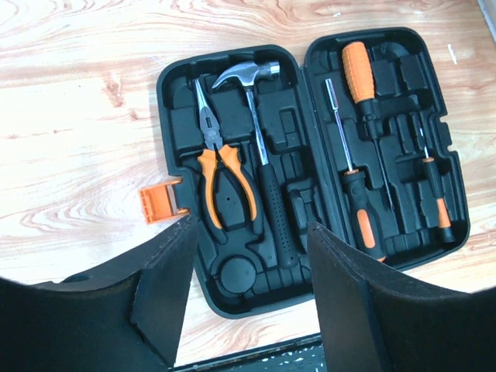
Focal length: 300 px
Along the image's horizontal, which way should someone push the orange-and-black screwdriver at pixel (x=355, y=57) to move it toward the small screwdriver at pixel (x=431, y=167), left or right?
right
Cutting away the image from the top down, is the orange-and-black screwdriver at pixel (x=355, y=57) gone before the small screwdriver at pixel (x=431, y=167)?
yes
